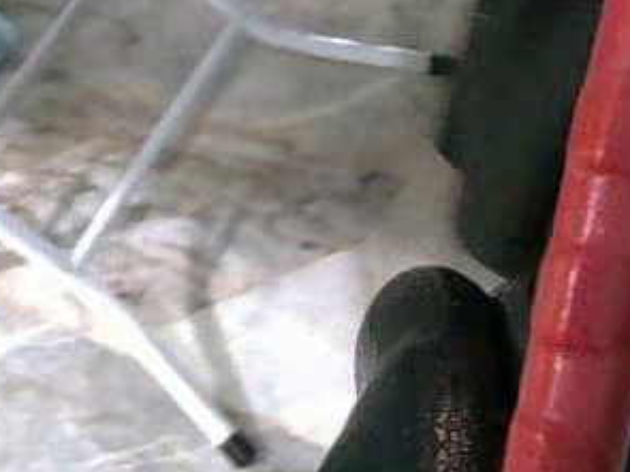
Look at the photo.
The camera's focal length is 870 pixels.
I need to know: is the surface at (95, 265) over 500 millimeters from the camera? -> Yes.
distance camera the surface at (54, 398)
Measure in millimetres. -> Approx. 982 millimeters.
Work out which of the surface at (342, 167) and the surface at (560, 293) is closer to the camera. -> The surface at (560, 293).
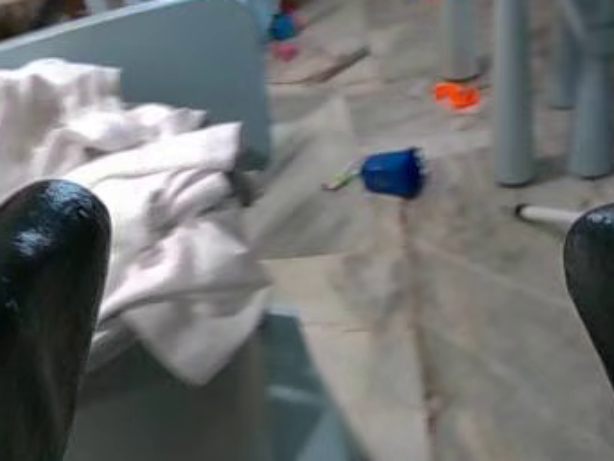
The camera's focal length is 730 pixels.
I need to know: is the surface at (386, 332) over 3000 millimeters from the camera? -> No.
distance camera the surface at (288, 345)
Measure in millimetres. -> Approx. 785 millimeters.
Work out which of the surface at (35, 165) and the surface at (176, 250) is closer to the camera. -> The surface at (176, 250).
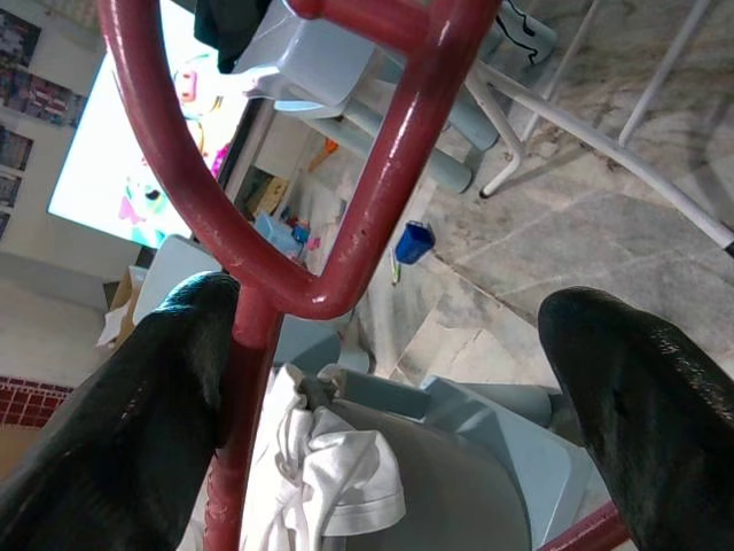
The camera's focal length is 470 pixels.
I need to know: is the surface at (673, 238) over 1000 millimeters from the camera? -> No.
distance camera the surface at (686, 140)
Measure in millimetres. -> Approx. 836 millimeters.
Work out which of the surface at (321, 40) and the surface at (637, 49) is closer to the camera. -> The surface at (321, 40).
